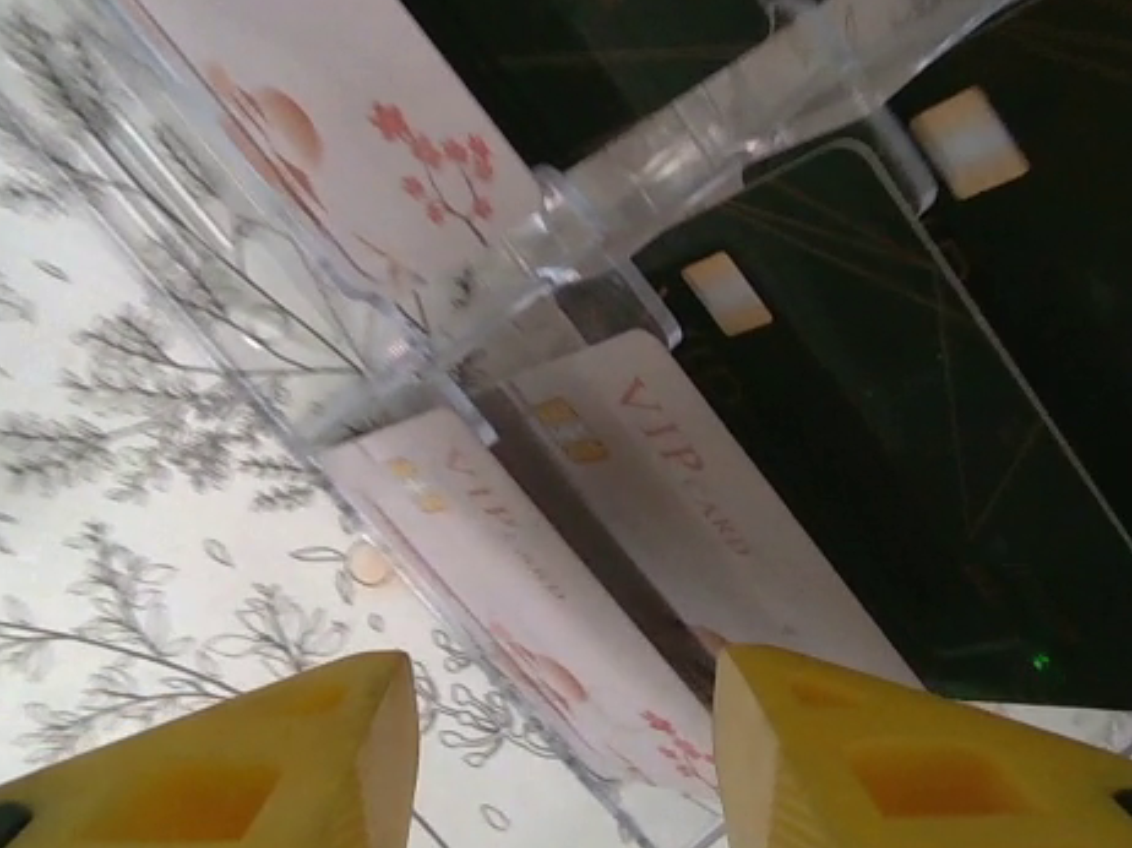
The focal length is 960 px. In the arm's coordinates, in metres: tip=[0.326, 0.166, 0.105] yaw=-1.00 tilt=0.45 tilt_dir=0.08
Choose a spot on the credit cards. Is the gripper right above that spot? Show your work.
Credit cards: pixel (697, 503)
Where the gripper would land: (481, 540)
Gap right in the image ≈ 0.026 m
Gap up in the image ≈ 0.009 m
Image right, in the arm's axes = (cos(yaw), sin(yaw)) = (cos(-1.00), sin(-1.00)) = (0.540, -0.841)
Image up, in the arm's axes = (-sin(yaw), cos(yaw)) = (0.841, 0.540)
Move = gap right * image right + gap up * image up = 0.026 * (0.540, -0.841) + 0.009 * (0.841, 0.540) = (0.022, -0.017) m
Goal = tip + move = (0.326, 0.166) + (0.022, -0.017) = (0.348, 0.149) m
Length of the move = sqrt(0.022^2 + (-0.017)^2) = 0.028 m
Lined up (within 0.02 m)? 0.028 >= 0.02, so no
